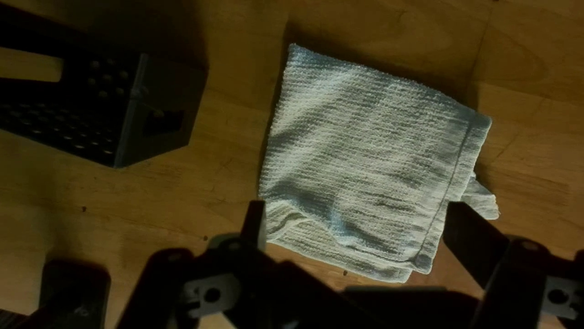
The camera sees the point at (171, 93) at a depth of 26.5 centimeters.
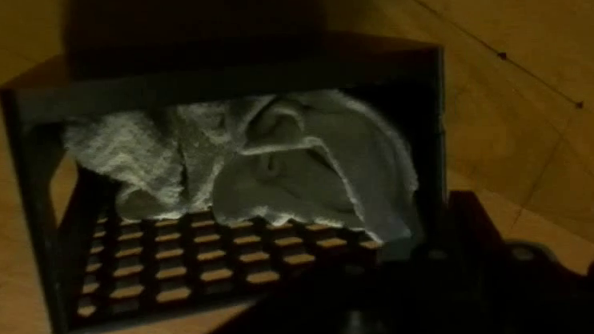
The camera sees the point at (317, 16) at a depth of 31.1 centimeters.
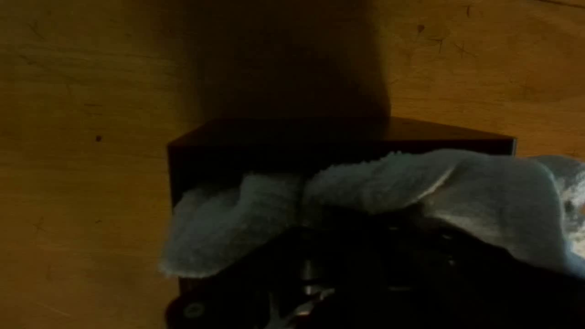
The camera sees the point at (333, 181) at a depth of 13.7 centimeters.
